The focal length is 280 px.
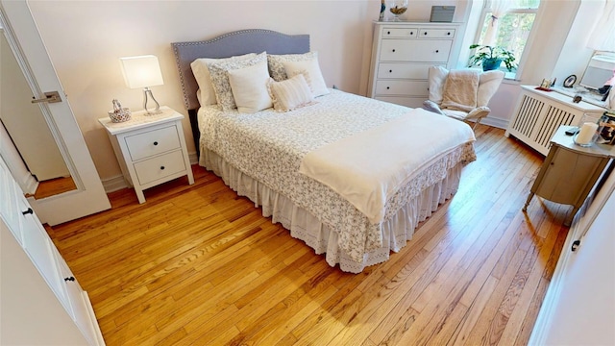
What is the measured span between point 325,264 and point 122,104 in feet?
6.92

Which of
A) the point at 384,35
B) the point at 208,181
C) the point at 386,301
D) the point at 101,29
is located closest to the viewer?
the point at 386,301

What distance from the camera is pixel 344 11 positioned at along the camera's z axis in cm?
357

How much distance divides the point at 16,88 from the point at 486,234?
329cm

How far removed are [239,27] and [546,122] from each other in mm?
3338

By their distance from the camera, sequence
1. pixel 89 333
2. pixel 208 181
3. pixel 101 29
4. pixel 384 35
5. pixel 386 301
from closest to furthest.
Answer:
pixel 89 333, pixel 386 301, pixel 101 29, pixel 208 181, pixel 384 35

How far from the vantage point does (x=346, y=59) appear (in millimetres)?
3916

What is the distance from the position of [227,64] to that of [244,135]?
0.76 metres

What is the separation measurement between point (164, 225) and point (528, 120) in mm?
3951

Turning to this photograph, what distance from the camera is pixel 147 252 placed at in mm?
1899

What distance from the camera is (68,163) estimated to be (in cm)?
203

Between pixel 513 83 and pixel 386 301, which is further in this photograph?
pixel 513 83

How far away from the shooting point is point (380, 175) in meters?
1.48

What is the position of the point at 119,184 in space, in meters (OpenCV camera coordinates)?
(-1.70, 0.10, 2.54)

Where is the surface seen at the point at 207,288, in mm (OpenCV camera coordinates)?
(-593, 684, 1657)

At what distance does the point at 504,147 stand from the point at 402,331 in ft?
9.53

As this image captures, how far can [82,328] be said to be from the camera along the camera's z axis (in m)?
1.16

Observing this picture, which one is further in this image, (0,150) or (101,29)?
(101,29)

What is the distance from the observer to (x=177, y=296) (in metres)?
1.62

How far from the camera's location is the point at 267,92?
246 cm

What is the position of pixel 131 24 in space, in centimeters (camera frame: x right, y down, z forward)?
(-137, -115, 218)

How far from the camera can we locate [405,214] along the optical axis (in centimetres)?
190

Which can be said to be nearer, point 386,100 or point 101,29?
point 101,29
